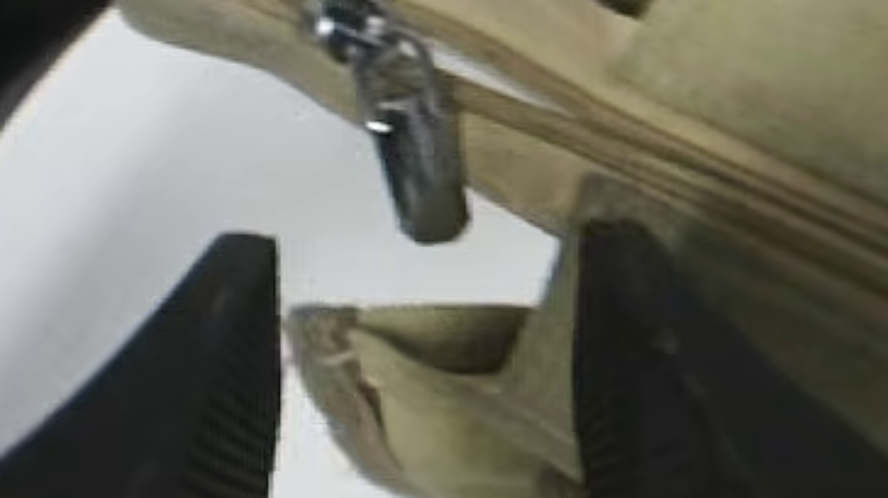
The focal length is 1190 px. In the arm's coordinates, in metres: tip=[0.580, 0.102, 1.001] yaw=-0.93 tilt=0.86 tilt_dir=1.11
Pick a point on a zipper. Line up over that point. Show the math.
Zipper: at (630, 157)
Spot straight below the gripper: (531, 348)
Gap right in the image ≈ 0.016 m
Gap up in the image ≈ 0.021 m
Image right, in the arm's axes = (cos(yaw), sin(yaw)) = (cos(-0.93), sin(-0.93)) = (0.598, -0.802)
Image up, in the arm's axes = (-sin(yaw), cos(yaw)) = (0.802, 0.598)
Move = gap right × image right + gap up × image up = 0.016 × (0.598, -0.802) + 0.021 × (0.802, 0.598) = (0.026, 0.000) m
Goal = tip + move = (0.580, 0.102) + (0.026, 0.000) = (0.606, 0.102) m
Length of the move = √(0.026² + 0.000²) = 0.026 m
Already lined up (within 0.02 m)? 0.026 ≥ 0.02, so no
